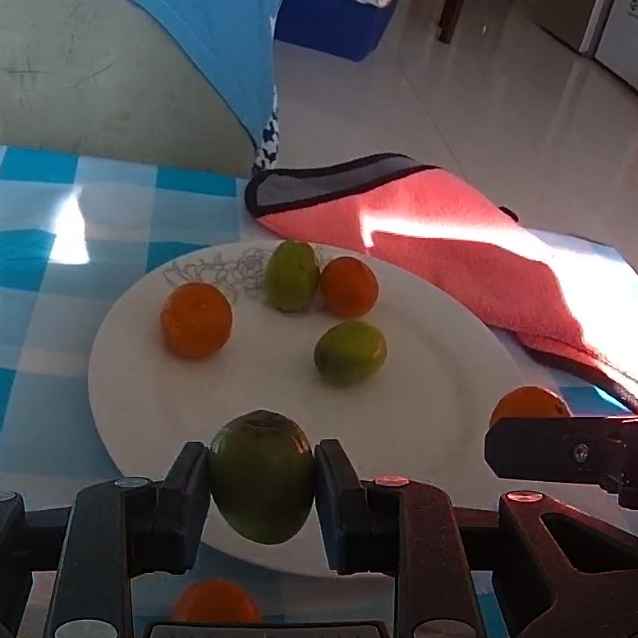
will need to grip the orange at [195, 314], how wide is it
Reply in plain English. 1.3 in wide.
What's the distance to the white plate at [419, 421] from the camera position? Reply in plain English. Looks like 10.6 in.
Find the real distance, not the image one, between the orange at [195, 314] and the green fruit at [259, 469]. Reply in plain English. 5.6 in or so.
